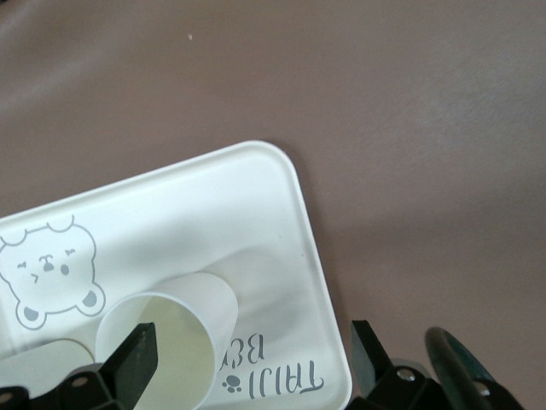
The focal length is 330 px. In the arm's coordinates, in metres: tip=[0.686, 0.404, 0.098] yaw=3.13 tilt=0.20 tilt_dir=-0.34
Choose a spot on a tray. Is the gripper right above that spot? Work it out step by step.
Tray: pixel (220, 213)
Where the gripper would land: (282, 276)
Error right in the image ~ -0.049 m
Error up in the image ~ 0.049 m
Image right, in the arm's axes = (cos(yaw), sin(yaw)) = (cos(3.13), sin(3.13)) = (-1.000, 0.012)
Image up, in the arm's axes = (-sin(yaw), cos(yaw)) = (-0.012, -1.000)
Move = error right * image right + error up * image up = -0.049 * (-1.000, 0.012) + 0.049 * (-0.012, -1.000) = (0.048, -0.050) m
Target = tip + move = (0.686, 0.404) + (0.048, -0.050) = (0.734, 0.354) m
Distance to move = sqrt(0.048**2 + (-0.050)**2) = 0.069 m
Lined up (within 0.02 m)? 0.069 >= 0.02, so no
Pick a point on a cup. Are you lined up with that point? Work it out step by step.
Cup: pixel (192, 307)
Where the gripper would land: (282, 276)
Error right in the image ~ -0.042 m
Error up in the image ~ 0.000 m
Image right, in the arm's axes = (cos(yaw), sin(yaw)) = (cos(3.13), sin(3.13)) = (-1.000, 0.012)
Image up, in the arm's axes = (-sin(yaw), cos(yaw)) = (-0.012, -1.000)
Move = error right * image right + error up * image up = -0.042 * (-1.000, 0.012) + 0.000 * (-0.012, -1.000) = (0.042, -0.001) m
Target = tip + move = (0.686, 0.404) + (0.042, -0.001) = (0.728, 0.403) m
Distance to move = sqrt(0.042**2 + (-0.001)**2) = 0.042 m
Lined up (within 0.02 m)? 0.042 >= 0.02, so no
